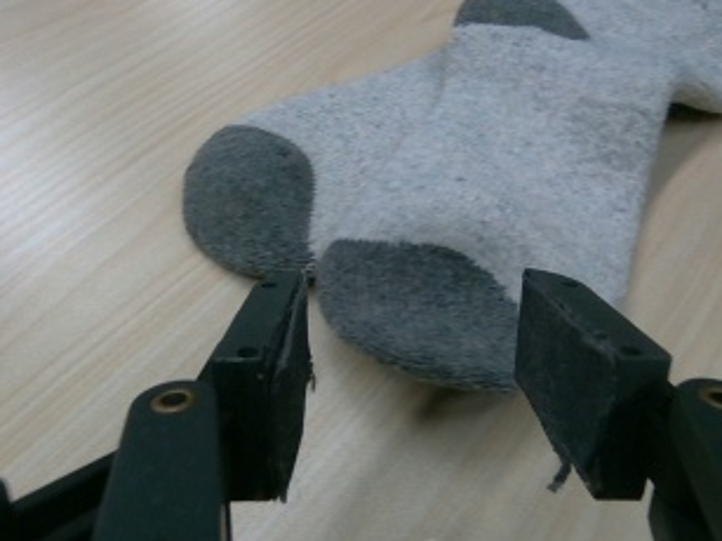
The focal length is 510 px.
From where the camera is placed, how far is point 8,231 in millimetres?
208

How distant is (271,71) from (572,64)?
143 mm

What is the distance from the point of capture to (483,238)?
0.16m

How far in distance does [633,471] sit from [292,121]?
18.0cm

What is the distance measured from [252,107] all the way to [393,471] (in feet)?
0.58

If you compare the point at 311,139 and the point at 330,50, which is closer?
the point at 311,139

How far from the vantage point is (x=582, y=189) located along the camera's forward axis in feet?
0.60

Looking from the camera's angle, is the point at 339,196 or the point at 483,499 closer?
the point at 483,499

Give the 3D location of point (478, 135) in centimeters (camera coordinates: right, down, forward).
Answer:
(4.4, -5.1, 19.1)

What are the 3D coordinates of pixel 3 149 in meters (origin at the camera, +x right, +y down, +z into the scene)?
(-0.164, -0.056, 0.237)

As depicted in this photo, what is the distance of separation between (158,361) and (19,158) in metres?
0.13

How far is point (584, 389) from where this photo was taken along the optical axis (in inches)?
3.05

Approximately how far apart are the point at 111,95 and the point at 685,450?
0.910ft

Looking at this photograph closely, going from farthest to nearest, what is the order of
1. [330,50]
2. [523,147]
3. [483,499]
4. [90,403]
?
[330,50]
[523,147]
[90,403]
[483,499]

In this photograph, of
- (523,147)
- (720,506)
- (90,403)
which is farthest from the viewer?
(523,147)

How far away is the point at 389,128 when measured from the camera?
21.2 cm

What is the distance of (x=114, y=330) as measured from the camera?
17.9 centimetres

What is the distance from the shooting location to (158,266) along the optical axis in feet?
0.64

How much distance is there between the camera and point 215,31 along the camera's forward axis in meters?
0.28

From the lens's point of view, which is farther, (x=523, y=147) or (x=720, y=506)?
(x=523, y=147)

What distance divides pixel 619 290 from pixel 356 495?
0.11 metres

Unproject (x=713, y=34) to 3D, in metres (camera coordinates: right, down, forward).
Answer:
(0.160, -0.107, 0.226)

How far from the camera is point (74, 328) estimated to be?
18.1cm
